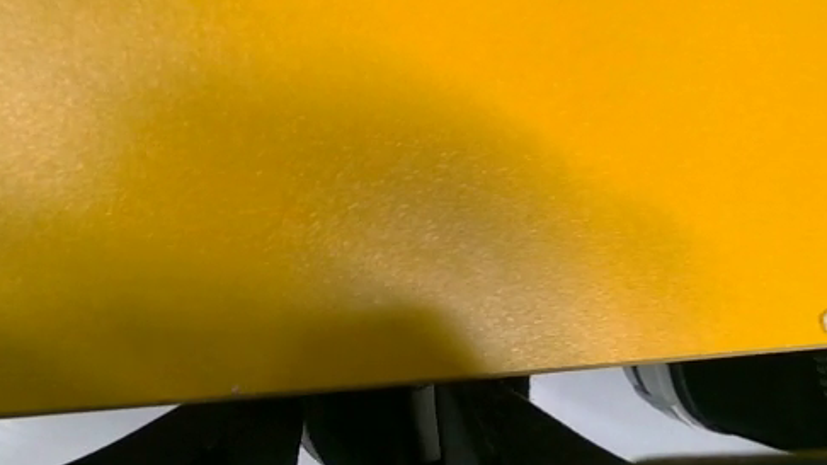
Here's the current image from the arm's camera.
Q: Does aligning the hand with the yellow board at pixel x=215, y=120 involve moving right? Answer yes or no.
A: No.
